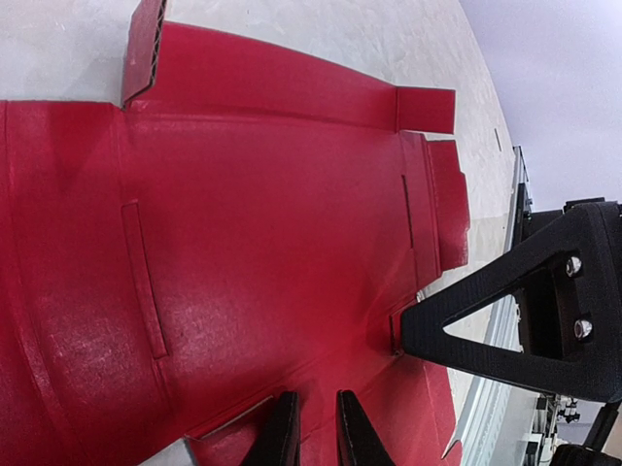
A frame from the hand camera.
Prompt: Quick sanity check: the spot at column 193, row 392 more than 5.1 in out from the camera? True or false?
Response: false

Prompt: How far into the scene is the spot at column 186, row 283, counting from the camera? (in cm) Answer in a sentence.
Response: In this image, the depth of the spot at column 186, row 283 is roughly 7.6 cm.

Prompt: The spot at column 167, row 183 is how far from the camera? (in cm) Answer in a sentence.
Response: The depth of the spot at column 167, row 183 is 7.4 cm.

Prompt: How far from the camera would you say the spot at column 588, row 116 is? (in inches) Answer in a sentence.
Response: The range from the camera to the spot at column 588, row 116 is 17.1 in.

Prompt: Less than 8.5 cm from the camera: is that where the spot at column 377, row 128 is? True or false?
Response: false

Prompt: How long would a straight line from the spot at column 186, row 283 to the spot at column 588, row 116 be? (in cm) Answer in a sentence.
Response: A string stretched from the spot at column 186, row 283 to the spot at column 588, row 116 would measure 65.5 cm.

